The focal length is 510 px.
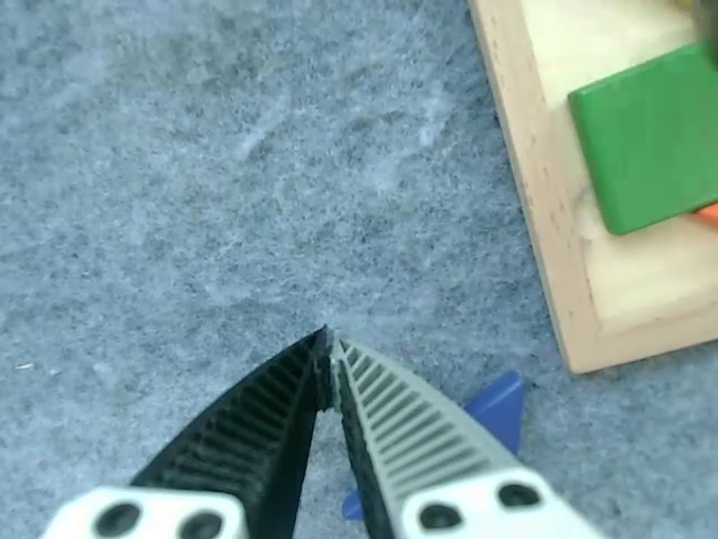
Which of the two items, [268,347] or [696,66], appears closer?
[696,66]

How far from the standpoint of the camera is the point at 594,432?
141mm

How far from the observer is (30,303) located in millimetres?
146

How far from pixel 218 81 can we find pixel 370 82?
0.04 m

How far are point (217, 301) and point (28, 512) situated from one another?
3.86 inches

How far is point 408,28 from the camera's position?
122 mm

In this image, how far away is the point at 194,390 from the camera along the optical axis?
0.485 feet

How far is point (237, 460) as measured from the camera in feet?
0.28

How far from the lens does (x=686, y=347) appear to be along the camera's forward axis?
0.438 ft

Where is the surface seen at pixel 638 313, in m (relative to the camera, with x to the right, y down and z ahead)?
(0.069, 0.011, 0.127)

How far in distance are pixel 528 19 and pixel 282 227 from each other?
7.8cm

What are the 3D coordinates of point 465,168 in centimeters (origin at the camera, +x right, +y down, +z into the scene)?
(2.7, -2.6, 12.8)

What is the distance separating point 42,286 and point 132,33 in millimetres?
74

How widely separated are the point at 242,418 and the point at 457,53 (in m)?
0.10

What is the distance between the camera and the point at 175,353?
0.15m

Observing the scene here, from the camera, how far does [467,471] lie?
0.259 feet

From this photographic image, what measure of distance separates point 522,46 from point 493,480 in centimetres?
9.2

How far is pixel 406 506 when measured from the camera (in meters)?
0.07

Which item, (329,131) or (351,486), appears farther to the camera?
(351,486)

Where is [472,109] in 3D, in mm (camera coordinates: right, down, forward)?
(28, -40, 125)

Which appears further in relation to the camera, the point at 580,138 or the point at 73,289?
the point at 73,289
